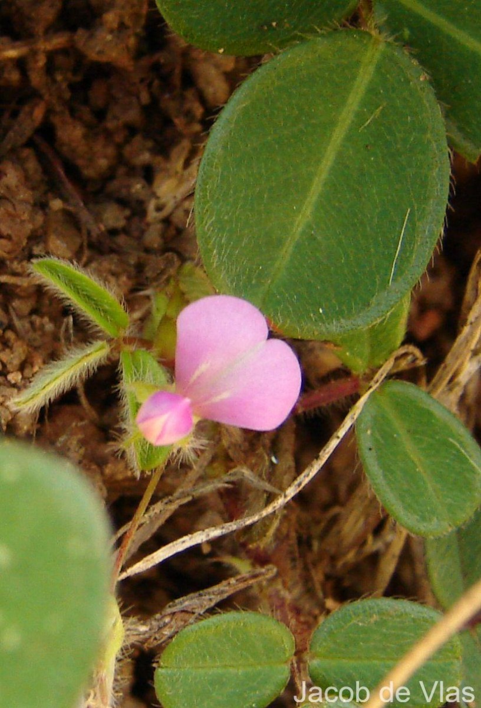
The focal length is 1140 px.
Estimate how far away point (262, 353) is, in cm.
4.8
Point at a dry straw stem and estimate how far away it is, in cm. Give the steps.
Location: (286, 492)
Edges: (119, 577), (418, 357)
Apparent size = √((418 − 119)² + (577 − 357)²) = 371 px
Physical size ≈ 1.8 cm
Distance from the camera = focal length × physical size / apparent size = 1140 × 1.8 / 371 = 5.5 cm
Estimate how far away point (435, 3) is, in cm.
5.3
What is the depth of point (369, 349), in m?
0.057
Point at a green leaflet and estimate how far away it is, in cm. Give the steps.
Location: (325, 184)
Edges: (284, 333), (365, 34)
Apparent size = √((365 − 284)² + (333 − 34)²) = 310 px
Physical size ≈ 1.4 cm
Distance from the camera = focal length × physical size / apparent size = 1140 × 1.4 / 310 = 5.1 cm
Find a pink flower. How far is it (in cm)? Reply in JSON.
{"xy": [223, 373], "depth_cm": 4.8}
